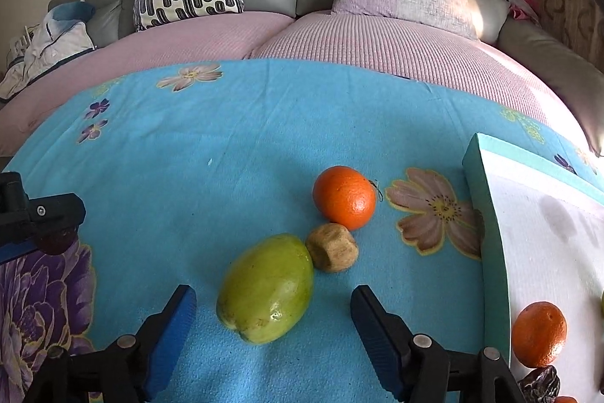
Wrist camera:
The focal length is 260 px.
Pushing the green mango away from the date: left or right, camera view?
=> right
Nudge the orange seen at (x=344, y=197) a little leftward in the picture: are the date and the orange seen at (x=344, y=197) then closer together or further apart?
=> closer together
